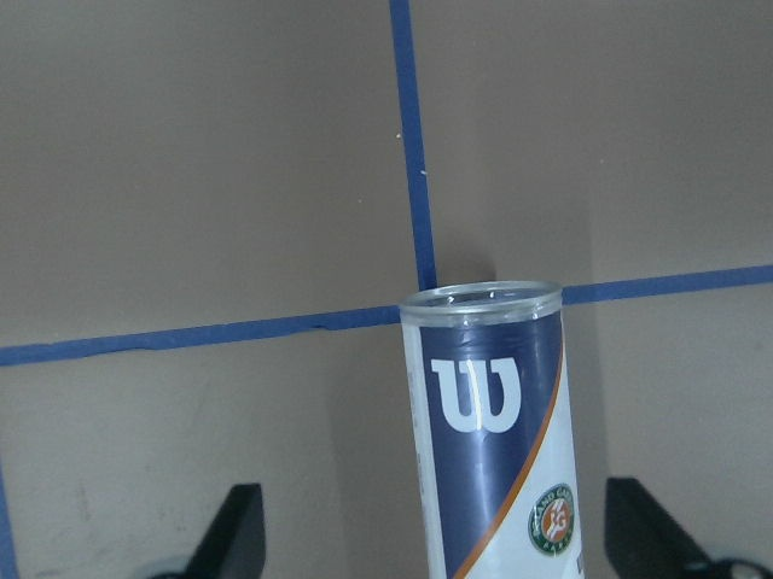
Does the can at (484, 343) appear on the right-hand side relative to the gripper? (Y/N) Y.
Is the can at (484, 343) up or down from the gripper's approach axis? Up.
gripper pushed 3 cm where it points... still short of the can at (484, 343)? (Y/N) Y.
